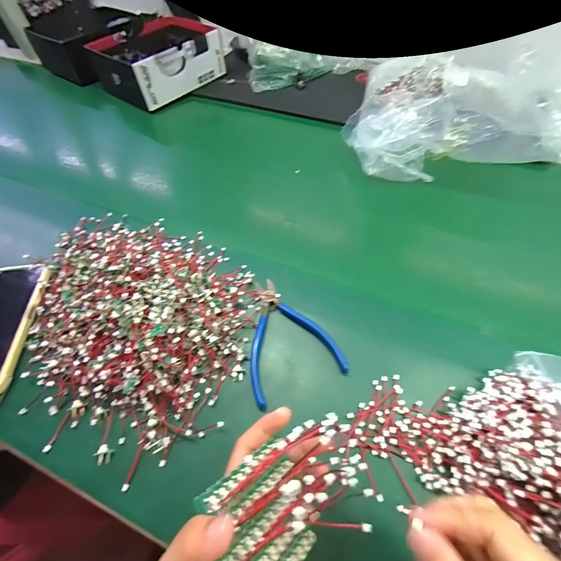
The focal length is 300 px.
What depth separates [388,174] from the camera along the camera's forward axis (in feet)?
1.682

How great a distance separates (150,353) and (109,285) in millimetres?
109

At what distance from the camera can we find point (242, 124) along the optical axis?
0.802 meters

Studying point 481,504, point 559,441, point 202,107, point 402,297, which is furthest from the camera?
point 402,297

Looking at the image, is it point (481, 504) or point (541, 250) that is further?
point (541, 250)

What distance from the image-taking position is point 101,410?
303mm

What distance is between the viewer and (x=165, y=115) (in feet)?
2.272

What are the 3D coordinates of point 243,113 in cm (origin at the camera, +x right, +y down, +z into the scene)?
(-9.6, -43.4, 78.1)

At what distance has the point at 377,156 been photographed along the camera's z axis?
1.620ft

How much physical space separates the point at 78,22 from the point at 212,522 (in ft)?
4.518

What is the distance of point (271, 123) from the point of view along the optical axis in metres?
0.817

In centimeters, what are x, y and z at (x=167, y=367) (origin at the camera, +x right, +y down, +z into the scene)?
(-11.2, 8.6, 29.9)

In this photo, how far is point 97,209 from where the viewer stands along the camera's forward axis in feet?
3.954

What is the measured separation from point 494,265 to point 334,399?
71.2 cm

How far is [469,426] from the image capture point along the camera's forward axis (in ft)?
0.861

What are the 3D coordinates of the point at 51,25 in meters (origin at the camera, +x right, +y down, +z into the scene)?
(-0.686, -0.763, 0.900)

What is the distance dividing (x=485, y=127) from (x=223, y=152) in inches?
23.83

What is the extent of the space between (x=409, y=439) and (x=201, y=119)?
2.546 ft

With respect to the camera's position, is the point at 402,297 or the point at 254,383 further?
the point at 402,297

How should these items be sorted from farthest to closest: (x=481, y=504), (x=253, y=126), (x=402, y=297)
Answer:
(x=402, y=297) → (x=253, y=126) → (x=481, y=504)

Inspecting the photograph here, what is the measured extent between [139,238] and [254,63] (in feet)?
1.838

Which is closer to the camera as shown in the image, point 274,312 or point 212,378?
point 212,378

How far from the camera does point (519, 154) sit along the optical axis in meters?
0.464
